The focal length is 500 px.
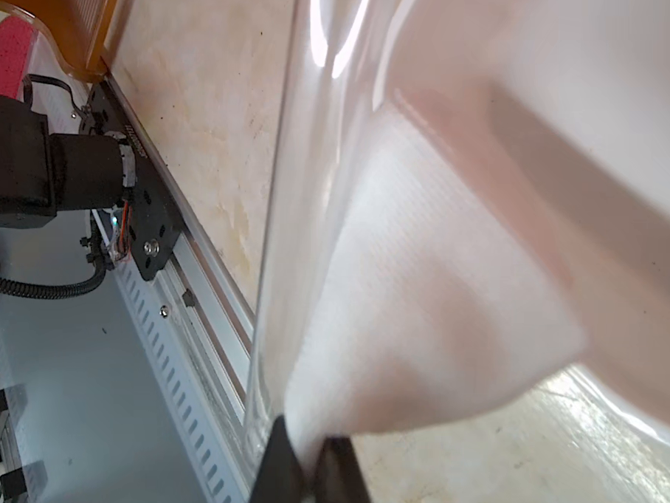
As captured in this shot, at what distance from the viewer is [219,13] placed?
33.9cm

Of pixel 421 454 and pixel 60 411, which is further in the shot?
pixel 60 411

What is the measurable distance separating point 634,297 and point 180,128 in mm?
322

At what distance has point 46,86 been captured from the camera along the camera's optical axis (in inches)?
21.54

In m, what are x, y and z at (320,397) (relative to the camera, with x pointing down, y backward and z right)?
(0.022, -0.089, -0.003)

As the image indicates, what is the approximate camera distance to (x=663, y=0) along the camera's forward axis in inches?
6.83

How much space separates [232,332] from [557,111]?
25.2cm

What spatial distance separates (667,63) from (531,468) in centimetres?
16.0

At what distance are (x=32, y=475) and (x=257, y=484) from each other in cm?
72.5

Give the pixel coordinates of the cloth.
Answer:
(418,316)

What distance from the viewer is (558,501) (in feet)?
0.745

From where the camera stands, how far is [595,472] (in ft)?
0.708

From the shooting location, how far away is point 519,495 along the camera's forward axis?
0.237 meters

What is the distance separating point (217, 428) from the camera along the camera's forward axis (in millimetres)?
382

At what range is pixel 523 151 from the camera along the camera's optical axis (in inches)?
8.34

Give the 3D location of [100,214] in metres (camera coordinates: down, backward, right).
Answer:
(-0.033, -0.448, -0.219)

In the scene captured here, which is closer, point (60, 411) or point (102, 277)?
point (102, 277)

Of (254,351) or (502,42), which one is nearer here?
(502,42)
